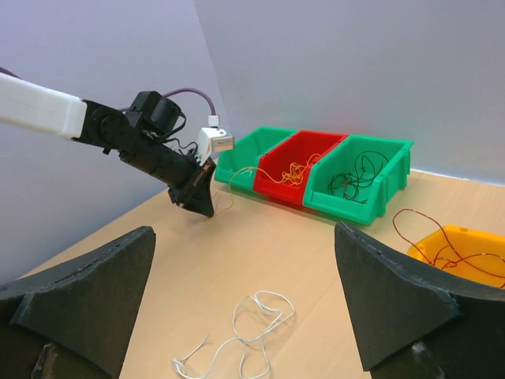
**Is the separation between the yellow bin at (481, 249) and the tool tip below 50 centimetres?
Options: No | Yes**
Yes

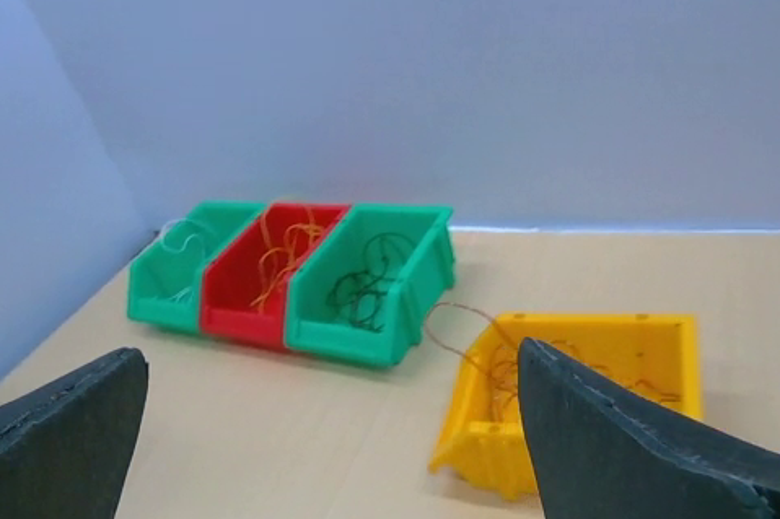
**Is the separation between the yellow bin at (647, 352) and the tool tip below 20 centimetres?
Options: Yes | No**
No

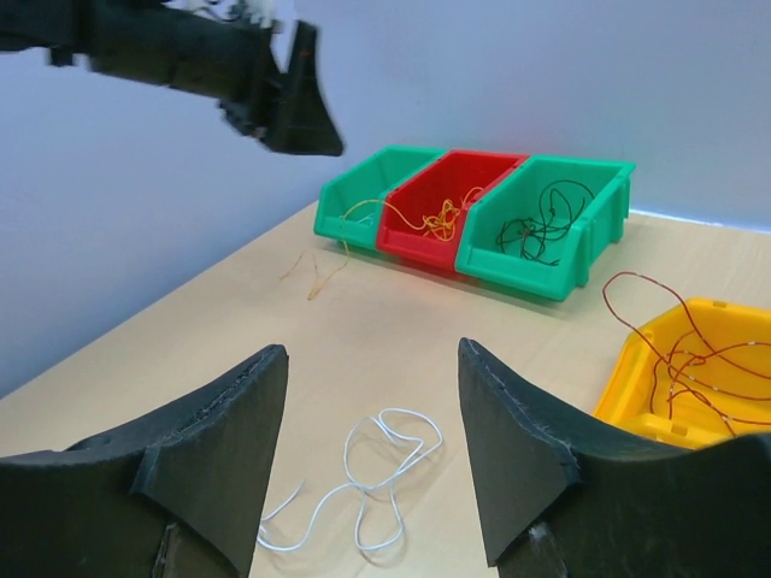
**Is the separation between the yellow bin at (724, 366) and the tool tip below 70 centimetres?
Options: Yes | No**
Yes

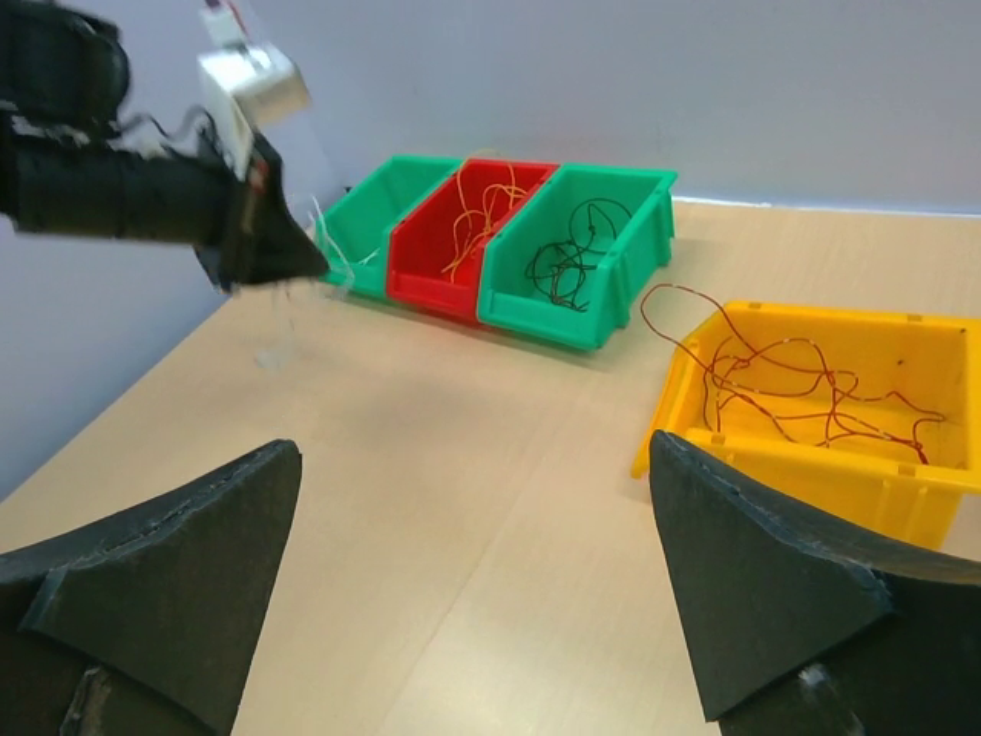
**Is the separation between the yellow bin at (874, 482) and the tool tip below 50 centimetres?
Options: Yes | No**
Yes

